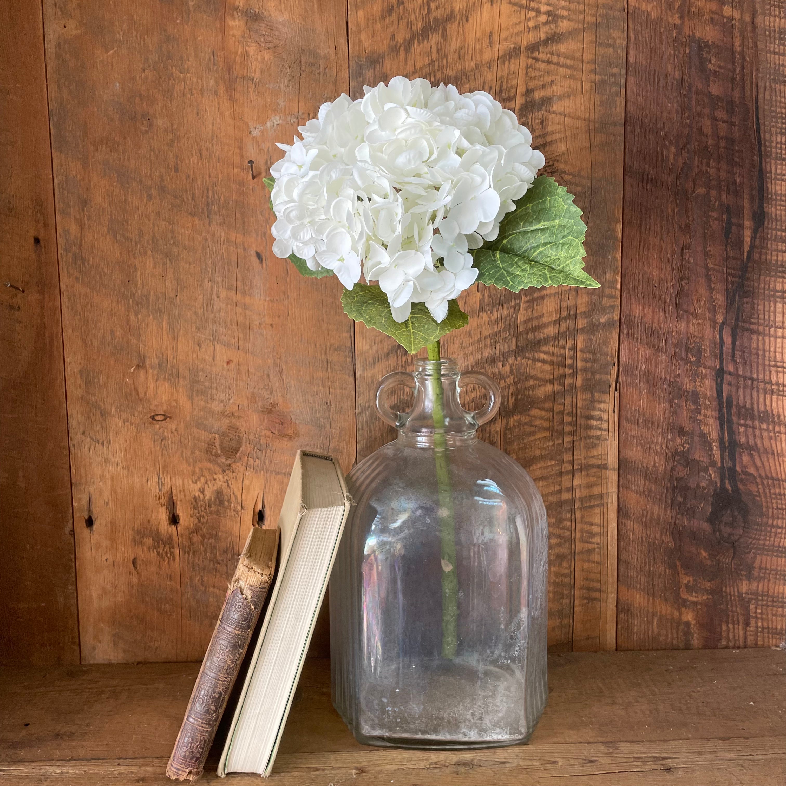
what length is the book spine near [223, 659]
About 20.2 cm.
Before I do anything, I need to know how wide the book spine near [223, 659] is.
About 2.7 cm.
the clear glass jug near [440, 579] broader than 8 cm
Yes.
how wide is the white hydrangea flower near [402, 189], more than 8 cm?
Yes.
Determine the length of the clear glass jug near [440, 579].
About 30.8 cm.
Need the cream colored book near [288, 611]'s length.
About 24.6 cm.
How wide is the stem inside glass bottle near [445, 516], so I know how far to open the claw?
About 0.9 cm.
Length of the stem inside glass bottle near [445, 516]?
About 25.2 cm.
